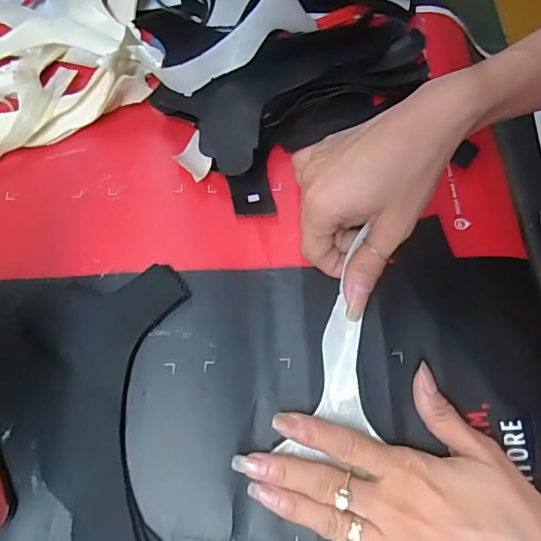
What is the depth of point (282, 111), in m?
0.350
